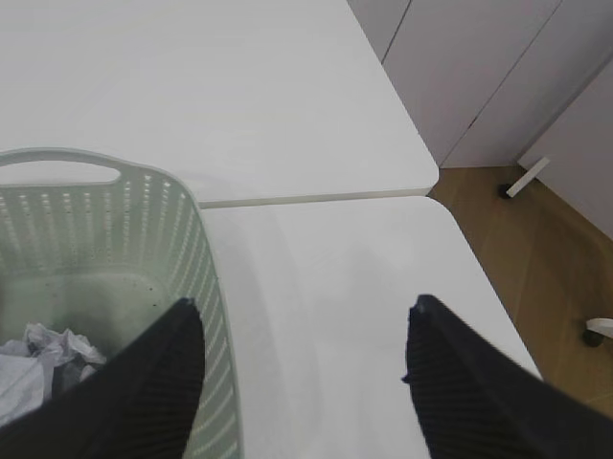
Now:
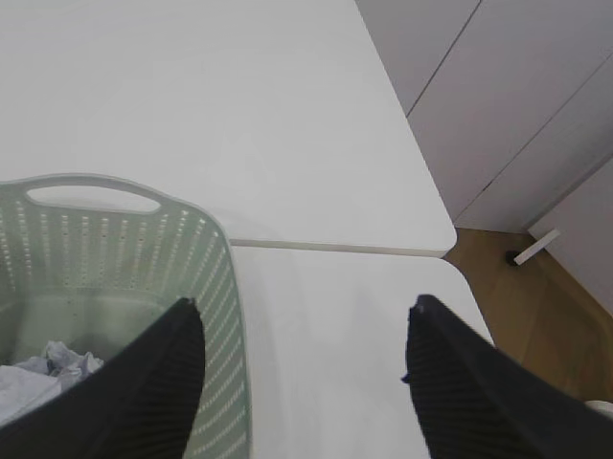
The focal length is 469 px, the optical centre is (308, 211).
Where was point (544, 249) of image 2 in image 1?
[535, 178]
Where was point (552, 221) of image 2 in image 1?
[540, 150]
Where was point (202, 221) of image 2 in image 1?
[167, 184]
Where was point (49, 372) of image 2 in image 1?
[30, 354]
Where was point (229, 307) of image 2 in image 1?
[205, 268]
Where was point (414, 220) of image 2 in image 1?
[394, 161]
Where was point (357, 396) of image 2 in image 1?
[351, 340]
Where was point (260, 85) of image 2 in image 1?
[220, 41]
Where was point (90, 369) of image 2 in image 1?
[72, 346]
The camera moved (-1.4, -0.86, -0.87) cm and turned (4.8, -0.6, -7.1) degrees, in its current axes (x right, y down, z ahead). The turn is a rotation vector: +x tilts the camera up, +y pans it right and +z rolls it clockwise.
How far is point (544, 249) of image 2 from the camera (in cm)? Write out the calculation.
Same point in image 1: (535, 178)
Lens distortion: small
Corrected for the turn = (535, 178) rotated by (-4.8, 0.6, 7.1) degrees = (541, 246)
Disparity in x = 541 - 544 = -3 px, too small to triangulate
Depth by eye: about 163.3 cm
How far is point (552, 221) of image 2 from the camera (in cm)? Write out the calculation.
Same point in image 1: (540, 150)
Lens distortion: small
Corrected for the turn = (540, 150) rotated by (-4.8, 0.6, 7.1) degrees = (548, 219)
Disparity in x = 548 - 552 = -4 px, too small to triangulate
Depth by eye: about 154.8 cm
